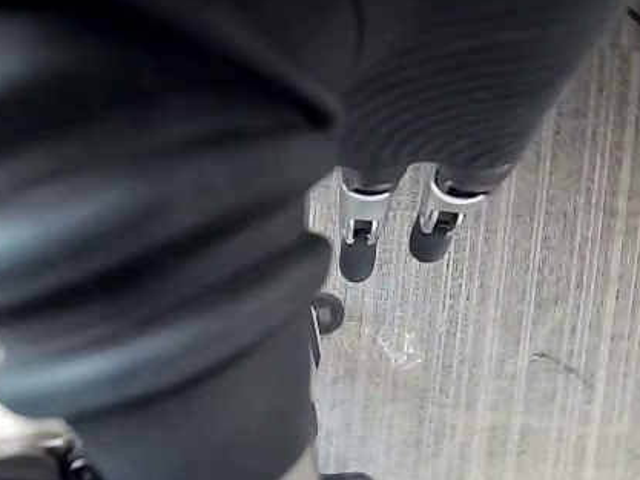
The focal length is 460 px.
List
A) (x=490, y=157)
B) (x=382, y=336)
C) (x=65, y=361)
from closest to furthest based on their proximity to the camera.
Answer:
(x=65, y=361), (x=490, y=157), (x=382, y=336)

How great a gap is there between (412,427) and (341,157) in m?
0.529

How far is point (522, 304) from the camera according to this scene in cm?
58.6

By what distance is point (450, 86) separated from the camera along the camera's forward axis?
0.078 m

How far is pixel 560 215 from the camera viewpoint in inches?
23.54

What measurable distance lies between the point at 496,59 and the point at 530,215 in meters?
0.572

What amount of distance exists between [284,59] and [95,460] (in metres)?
0.058

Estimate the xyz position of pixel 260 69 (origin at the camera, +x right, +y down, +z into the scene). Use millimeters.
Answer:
(-7, -19, 55)

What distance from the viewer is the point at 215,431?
60mm

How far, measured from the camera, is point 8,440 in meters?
0.096

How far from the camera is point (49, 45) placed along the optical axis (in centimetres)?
4.2

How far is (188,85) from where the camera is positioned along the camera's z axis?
0.050 meters

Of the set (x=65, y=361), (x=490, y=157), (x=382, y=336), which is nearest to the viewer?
(x=65, y=361)

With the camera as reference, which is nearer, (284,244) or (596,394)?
(284,244)

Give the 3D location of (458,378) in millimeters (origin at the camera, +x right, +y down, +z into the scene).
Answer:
(172, 172, 569)

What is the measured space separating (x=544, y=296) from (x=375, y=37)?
59.8cm

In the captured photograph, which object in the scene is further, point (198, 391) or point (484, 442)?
point (484, 442)

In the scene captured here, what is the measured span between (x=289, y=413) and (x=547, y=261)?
1.956 ft

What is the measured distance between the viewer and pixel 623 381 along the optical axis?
23.06 inches

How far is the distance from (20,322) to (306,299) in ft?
0.121

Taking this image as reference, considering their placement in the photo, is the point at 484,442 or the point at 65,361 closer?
the point at 65,361

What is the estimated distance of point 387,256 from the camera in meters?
0.573

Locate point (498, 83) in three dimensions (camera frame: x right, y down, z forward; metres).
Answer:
(0.028, -0.024, 0.079)
